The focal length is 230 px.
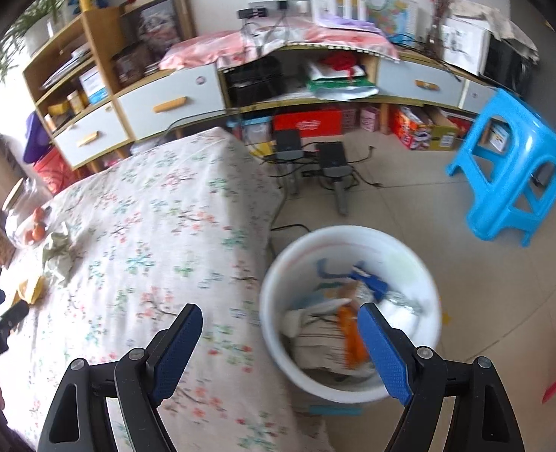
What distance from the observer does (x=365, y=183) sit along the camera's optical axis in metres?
0.736

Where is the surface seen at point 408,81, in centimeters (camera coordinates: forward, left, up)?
(66.7, -49.8, 57.7)

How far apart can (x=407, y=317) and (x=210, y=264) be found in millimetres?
221

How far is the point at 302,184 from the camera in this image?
2.470ft

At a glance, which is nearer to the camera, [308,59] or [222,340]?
[222,340]

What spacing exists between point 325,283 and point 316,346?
0.330ft

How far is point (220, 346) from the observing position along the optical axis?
18.0 centimetres

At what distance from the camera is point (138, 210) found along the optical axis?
30.0cm

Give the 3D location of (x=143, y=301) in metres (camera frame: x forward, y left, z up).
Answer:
(0.213, 0.147, -0.079)

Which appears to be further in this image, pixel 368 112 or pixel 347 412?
pixel 368 112

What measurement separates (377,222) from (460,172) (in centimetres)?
56.1

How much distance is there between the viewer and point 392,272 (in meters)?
0.264

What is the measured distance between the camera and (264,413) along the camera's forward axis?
14.1cm

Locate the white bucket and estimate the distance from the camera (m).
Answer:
(279,289), 0.227 m

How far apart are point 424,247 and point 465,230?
0.692ft

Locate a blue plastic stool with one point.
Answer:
(512, 176)

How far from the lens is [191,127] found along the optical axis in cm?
79.6

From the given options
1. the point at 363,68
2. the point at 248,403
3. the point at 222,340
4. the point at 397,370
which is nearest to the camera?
the point at 397,370

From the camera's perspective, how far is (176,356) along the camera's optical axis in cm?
7.5
